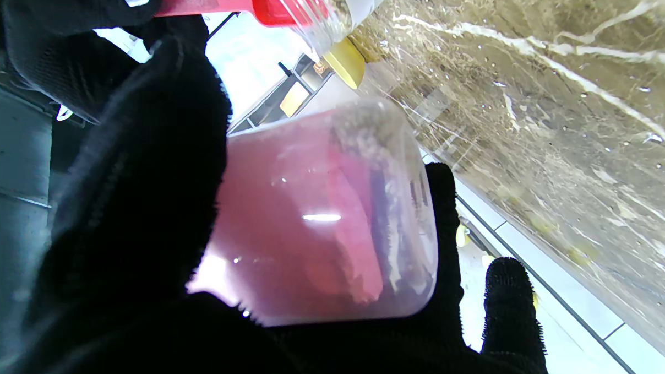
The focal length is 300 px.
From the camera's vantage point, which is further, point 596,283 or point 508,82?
point 596,283

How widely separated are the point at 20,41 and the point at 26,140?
2798mm

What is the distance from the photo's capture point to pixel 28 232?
1.773m

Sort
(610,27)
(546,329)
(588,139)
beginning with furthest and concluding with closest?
1. (546,329)
2. (588,139)
3. (610,27)

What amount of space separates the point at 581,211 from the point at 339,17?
26.4 cm

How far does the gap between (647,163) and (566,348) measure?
19.15 inches

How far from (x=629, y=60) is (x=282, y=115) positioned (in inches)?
34.95

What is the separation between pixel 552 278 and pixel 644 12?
1.851 ft

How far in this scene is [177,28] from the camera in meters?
0.184

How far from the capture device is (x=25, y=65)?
0.170 m

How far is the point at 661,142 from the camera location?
13.4 cm

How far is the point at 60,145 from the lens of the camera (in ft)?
7.454

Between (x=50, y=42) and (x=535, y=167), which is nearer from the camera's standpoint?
(x=50, y=42)

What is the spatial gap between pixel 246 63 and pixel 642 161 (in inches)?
75.34

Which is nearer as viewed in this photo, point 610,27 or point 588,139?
point 610,27

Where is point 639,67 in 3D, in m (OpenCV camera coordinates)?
(0.124, -0.048, 0.116)

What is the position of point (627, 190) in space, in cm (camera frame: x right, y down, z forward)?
(18.4, 0.2, 18.0)

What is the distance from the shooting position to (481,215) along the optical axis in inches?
24.60

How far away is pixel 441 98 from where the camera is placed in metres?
0.323

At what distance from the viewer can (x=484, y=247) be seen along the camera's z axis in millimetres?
597

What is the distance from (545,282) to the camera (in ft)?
1.743

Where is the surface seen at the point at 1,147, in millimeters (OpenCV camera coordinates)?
(-2179, -259, 1993)

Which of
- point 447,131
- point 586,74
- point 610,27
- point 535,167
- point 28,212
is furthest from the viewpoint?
point 28,212
